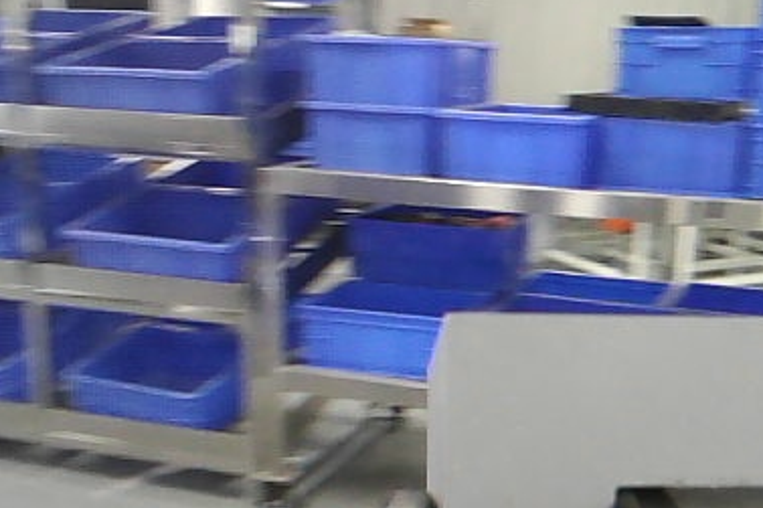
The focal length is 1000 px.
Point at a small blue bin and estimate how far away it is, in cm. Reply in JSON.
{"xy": [504, 144], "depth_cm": 224.6}
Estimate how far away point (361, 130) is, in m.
2.353
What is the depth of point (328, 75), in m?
2.361
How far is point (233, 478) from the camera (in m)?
2.771
